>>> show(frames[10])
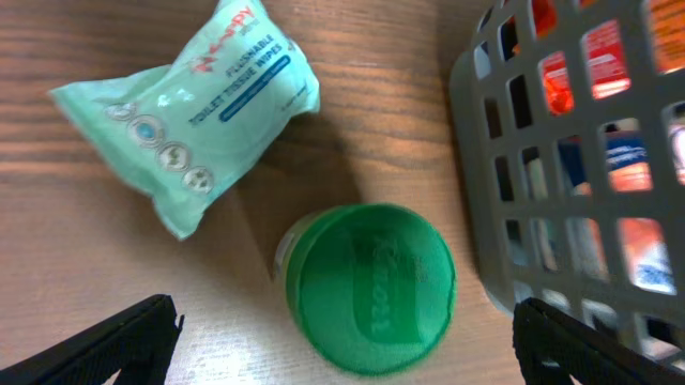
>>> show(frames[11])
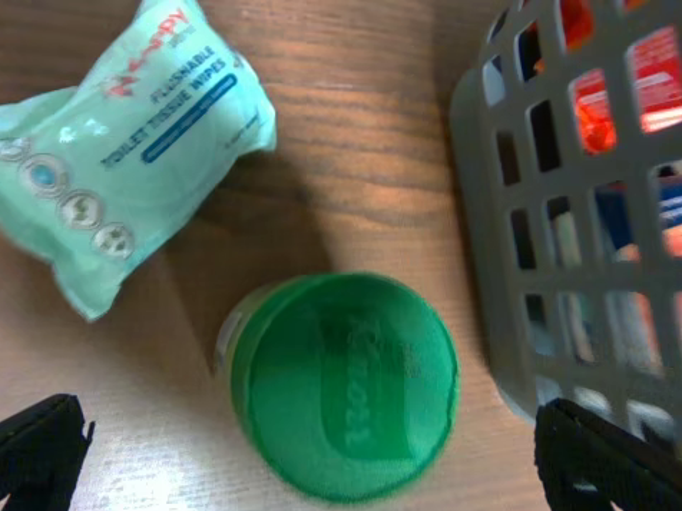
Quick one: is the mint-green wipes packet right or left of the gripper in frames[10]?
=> left
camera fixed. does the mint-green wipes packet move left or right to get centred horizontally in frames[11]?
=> right
